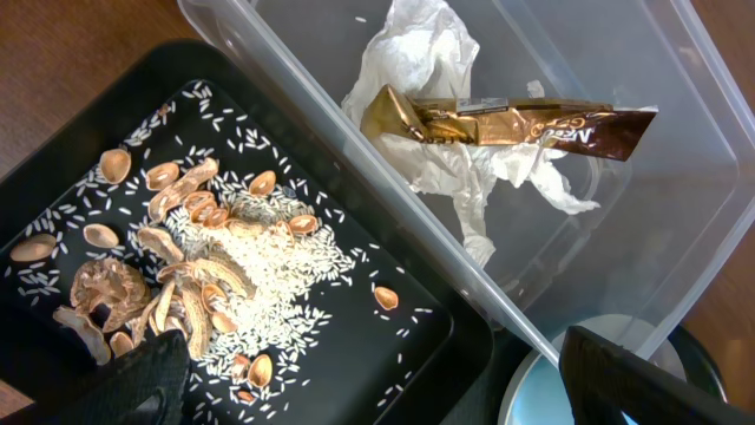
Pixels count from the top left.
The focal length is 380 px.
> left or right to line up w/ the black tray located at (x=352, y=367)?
left
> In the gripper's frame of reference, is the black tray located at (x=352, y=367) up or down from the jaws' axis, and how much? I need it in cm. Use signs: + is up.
-15
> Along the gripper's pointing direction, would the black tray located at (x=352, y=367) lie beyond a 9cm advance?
Yes
